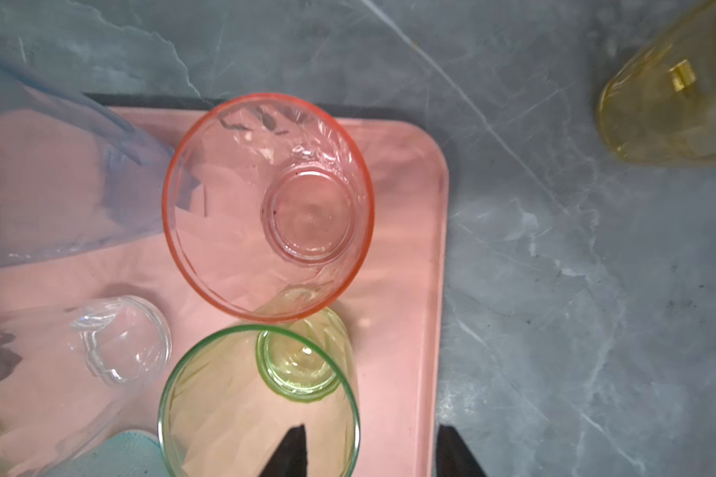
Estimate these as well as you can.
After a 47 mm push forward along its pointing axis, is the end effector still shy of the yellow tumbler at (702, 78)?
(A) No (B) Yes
(B)
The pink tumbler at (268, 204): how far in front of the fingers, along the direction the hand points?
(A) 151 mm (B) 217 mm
(A)
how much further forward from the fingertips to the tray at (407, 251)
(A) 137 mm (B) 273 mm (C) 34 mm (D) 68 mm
(A)
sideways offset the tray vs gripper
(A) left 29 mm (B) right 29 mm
(B)
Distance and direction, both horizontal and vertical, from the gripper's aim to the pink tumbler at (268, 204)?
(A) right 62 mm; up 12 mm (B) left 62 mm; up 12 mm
(B)
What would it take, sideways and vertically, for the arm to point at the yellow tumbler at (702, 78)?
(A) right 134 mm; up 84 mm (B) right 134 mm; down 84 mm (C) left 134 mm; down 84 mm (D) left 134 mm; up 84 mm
(A)
